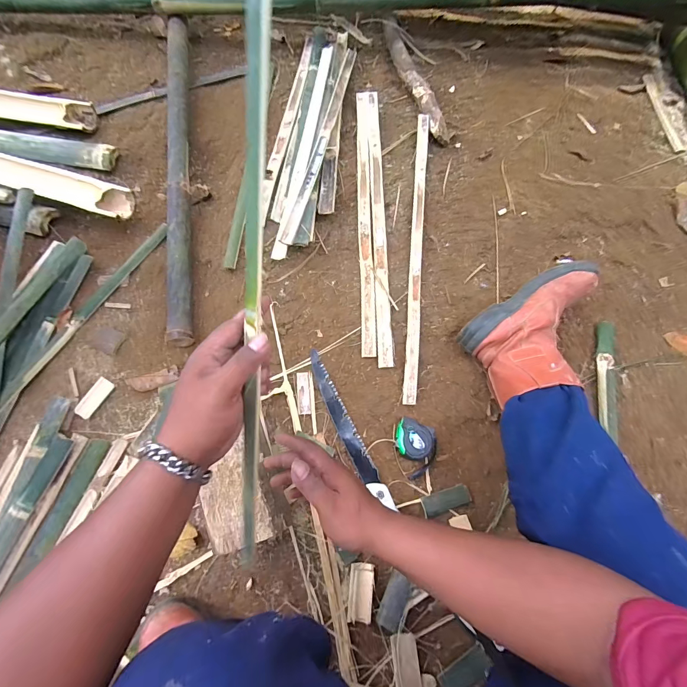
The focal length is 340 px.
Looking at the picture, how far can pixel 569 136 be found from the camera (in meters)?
0.981

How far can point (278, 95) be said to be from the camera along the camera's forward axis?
40.43 inches

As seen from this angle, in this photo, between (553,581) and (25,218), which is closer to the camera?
(553,581)

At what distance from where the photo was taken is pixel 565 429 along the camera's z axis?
1.628 feet

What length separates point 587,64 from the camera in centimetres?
114.4

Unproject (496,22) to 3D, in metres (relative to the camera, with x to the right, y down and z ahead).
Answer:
(0.540, -1.135, 1.219)

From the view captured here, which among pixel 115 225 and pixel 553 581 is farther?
pixel 115 225

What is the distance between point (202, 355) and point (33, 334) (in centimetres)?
66.9

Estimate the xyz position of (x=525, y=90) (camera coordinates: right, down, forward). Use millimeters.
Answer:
(566, -788, 1071)

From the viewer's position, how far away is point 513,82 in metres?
1.079

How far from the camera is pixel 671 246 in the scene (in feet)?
2.724

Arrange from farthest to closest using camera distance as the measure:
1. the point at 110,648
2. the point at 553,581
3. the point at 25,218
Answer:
the point at 25,218, the point at 553,581, the point at 110,648

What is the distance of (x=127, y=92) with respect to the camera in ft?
3.308

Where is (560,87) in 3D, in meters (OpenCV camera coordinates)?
(0.680, -0.802, 1.079)

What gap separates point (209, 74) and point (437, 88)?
0.709 metres

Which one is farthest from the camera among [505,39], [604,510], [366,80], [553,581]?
[505,39]

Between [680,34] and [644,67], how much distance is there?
12.9 cm

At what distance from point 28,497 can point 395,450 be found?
0.659 meters

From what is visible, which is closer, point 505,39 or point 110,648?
point 110,648

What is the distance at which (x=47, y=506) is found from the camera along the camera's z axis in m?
0.616

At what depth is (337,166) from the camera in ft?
2.890

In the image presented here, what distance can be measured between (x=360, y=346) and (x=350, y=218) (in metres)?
0.335

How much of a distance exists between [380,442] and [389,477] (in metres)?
0.064
